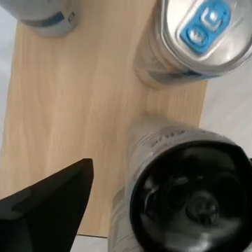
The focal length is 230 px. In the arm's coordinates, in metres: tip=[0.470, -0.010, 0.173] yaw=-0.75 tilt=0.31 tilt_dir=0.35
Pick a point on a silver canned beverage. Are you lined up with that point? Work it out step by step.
Silver canned beverage: pixel (190, 196)
Going straight down, the gripper lands at: (167, 167)
Error right in the image ≈ 0.003 m
Error up in the image ≈ -0.006 m
Image right, in the arm's axes = (cos(yaw), sin(yaw)) = (cos(-0.75), sin(-0.75)) = (0.732, -0.682)
Image up, in the arm's axes = (-sin(yaw), cos(yaw)) = (0.682, 0.732)
Move = error right * image right + error up * image up = 0.003 * (0.732, -0.682) + (-0.006) * (0.682, 0.732) = (-0.002, -0.006) m
Target = tip + move = (0.470, -0.010) + (-0.002, -0.006) = (0.468, -0.016) m
Distance to move = sqrt((-0.002)^2 + (-0.006)^2) = 0.006 m
Lined up (within 0.02 m)? 0.006 < 0.02, so yes
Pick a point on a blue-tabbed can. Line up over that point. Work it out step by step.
Blue-tabbed can: pixel (208, 35)
Going straight down, the gripper lands at: (167, 167)
Error right in the image ≈ 0.017 m
Error up in the image ≈ 0.061 m
Image right, in the arm's axes = (cos(yaw), sin(yaw)) = (cos(-0.75), sin(-0.75)) = (0.732, -0.682)
Image up, in the arm's axes = (-sin(yaw), cos(yaw)) = (0.682, 0.732)
Move = error right * image right + error up * image up = 0.017 * (0.732, -0.682) + 0.061 * (0.682, 0.732) = (0.054, 0.033) m
Target = tip + move = (0.470, -0.010) + (0.054, 0.033) = (0.524, 0.023) m
Distance to move = sqrt(0.054^2 + 0.033^2) = 0.063 m
Lined up before moving (within 0.02 m)? 0.063 >= 0.02, so no
